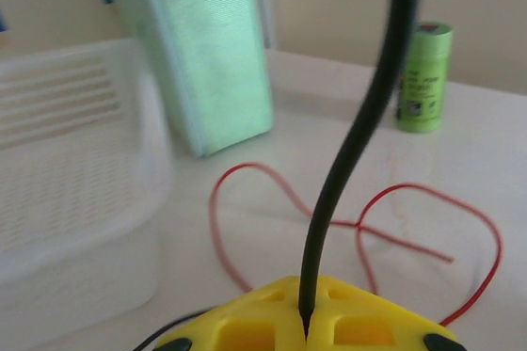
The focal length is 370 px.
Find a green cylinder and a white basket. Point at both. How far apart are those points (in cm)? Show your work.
Green cylinder: at (425, 71), depth ≈ 36.4 cm
White basket: at (87, 174), depth ≈ 38.2 cm
Difference in the image plane ≈ 36.0 cm
Depth difference = 38.2 − 36.4 = 1.8 cm
Distance = √(difference in the image plane² + depth difference²) = √(36.0² + 1.8²) = 36.0 cm
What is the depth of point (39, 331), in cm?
22.3
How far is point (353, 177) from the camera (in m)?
0.352
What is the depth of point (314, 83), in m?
0.533
